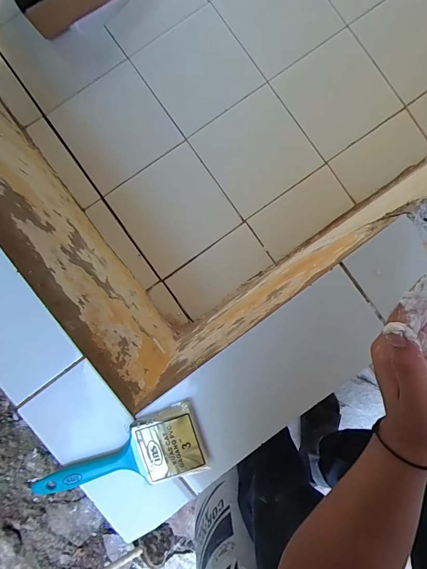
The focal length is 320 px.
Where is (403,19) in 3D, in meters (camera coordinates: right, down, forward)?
(0.587, -0.817, 0.999)

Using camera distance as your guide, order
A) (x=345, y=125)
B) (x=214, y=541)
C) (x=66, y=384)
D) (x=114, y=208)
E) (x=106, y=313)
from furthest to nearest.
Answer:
(x=345, y=125)
(x=114, y=208)
(x=214, y=541)
(x=106, y=313)
(x=66, y=384)

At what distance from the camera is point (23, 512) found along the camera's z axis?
113.0 cm

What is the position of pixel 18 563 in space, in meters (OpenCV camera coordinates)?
(-0.702, 1.002, 1.165)

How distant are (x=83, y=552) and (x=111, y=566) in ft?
0.53

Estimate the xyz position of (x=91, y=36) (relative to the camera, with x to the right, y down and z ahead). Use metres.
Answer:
(-0.362, -0.734, 0.958)

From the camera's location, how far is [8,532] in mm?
1163

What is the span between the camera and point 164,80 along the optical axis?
3.411 feet

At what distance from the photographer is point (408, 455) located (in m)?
0.24

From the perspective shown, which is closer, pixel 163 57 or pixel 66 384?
pixel 66 384

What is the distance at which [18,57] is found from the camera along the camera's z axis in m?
0.98

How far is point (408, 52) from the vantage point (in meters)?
1.01

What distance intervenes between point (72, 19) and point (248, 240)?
0.81 metres

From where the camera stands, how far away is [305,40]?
113.5 centimetres

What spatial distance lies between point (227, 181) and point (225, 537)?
88.8cm

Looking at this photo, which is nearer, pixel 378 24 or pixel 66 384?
pixel 66 384

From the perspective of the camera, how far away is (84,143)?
0.97m

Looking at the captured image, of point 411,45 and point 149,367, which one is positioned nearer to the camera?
point 149,367

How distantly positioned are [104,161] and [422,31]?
106.2 cm

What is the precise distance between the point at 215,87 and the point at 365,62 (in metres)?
0.48

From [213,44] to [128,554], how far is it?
5.588 ft

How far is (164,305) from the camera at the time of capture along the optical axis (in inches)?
37.65

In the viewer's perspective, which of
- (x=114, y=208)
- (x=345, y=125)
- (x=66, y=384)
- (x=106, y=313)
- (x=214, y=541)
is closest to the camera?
(x=66, y=384)
